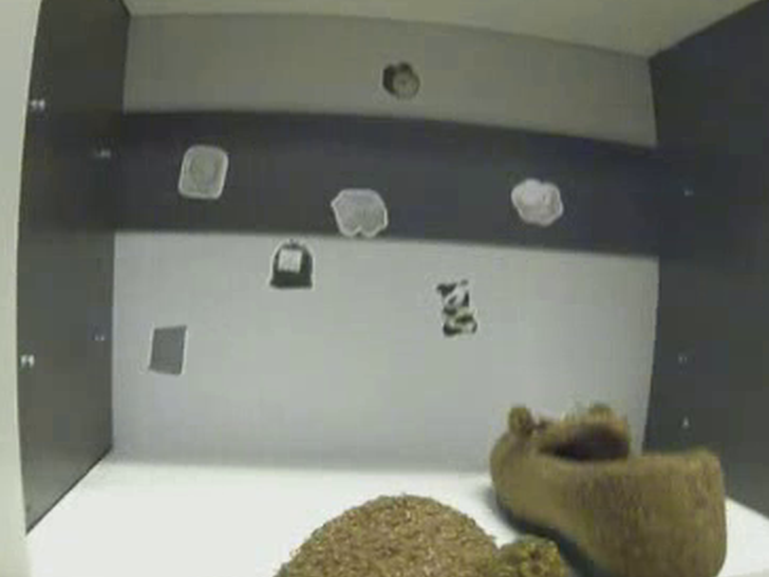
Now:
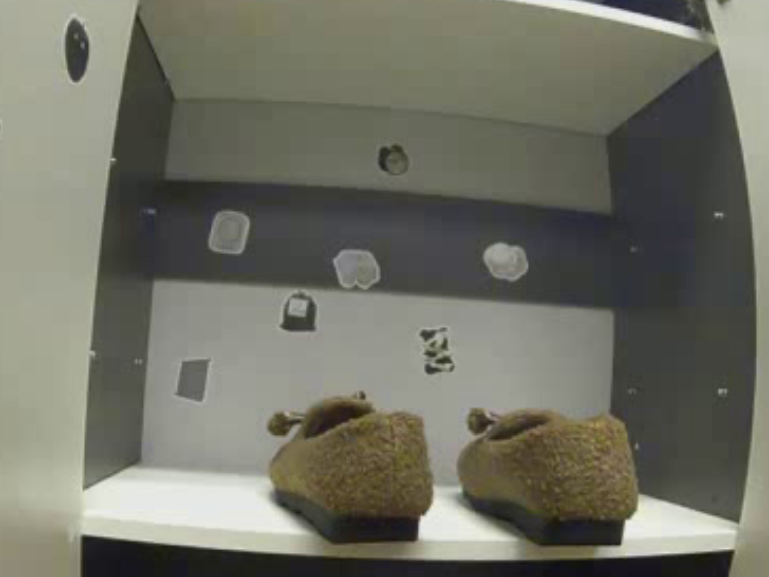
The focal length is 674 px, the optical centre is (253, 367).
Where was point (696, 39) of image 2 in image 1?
out of view
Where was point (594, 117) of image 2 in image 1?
[641, 36]
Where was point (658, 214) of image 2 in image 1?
[719, 157]
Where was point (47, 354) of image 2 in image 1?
out of view
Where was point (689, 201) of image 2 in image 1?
[766, 148]
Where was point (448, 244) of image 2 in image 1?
[469, 181]
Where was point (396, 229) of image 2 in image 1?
[405, 164]
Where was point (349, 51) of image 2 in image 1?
out of view
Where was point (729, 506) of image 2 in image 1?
out of view
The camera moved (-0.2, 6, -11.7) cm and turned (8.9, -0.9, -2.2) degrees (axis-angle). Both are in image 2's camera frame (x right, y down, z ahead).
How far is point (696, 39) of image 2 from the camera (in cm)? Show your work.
In image 1: out of view, so can't triangulate
Depth by eye ≈ 42.5 cm
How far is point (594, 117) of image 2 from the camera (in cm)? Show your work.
In image 1: (641, 36)
Lens distortion: too large to triangulate
Depth by eye ≈ 62.7 cm
